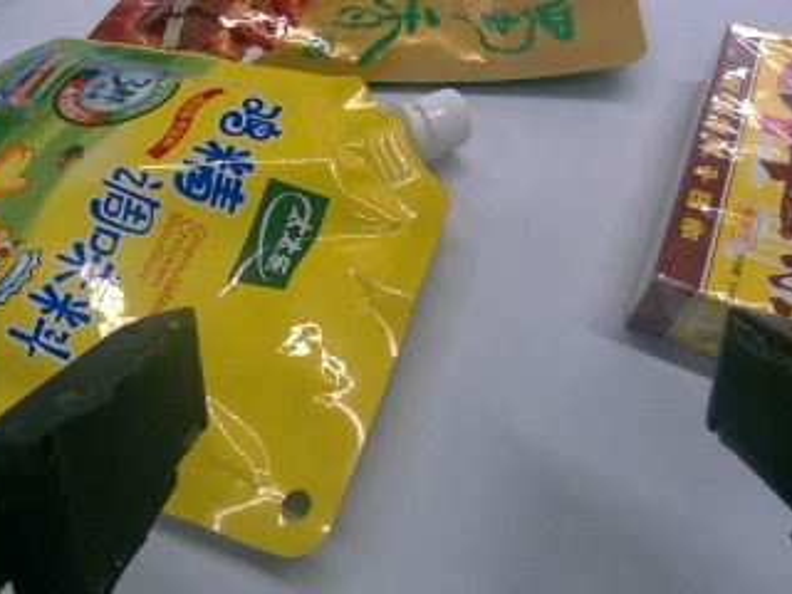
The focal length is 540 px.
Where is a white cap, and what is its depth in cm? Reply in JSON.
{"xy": [439, 122], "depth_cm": 17.6}
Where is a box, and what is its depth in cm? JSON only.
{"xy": [788, 238], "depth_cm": 14.1}
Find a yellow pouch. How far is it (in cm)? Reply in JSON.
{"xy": [127, 181], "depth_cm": 16.0}
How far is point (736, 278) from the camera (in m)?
0.14
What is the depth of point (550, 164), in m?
0.19
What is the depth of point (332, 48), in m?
0.22
